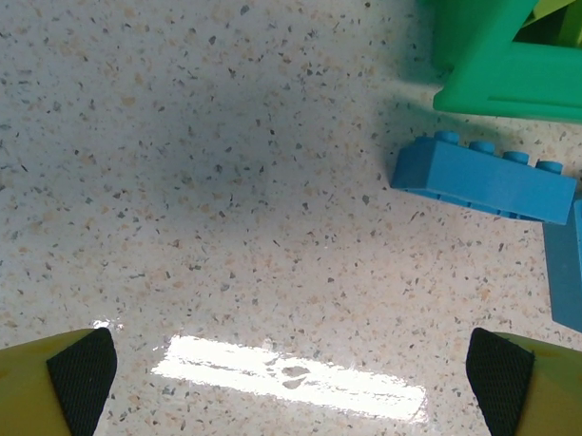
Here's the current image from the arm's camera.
What's the camera depth reading for the spot at pixel column 345, row 285? In cm, please. Round it. Answer in a sentence.
Answer:
The estimated depth of the spot at pixel column 345, row 285 from the camera is 17cm.
depth of the spot at pixel column 435, row 329
In cm, please. Round it. Answer in a sentence.
Answer:
In camera coordinates, the spot at pixel column 435, row 329 has a depth of 18cm.
Please verify whether the lens is less than 7cm from the spot at pixel column 485, row 174.
Answer:
no
For the spot at pixel column 563, row 349 and the spot at pixel column 291, row 89, which is farther from the camera? Answer in a sentence.
Answer:
Looking at the spot at pixel column 563, row 349 and the spot at pixel column 291, row 89, the one further back is the spot at pixel column 291, row 89.
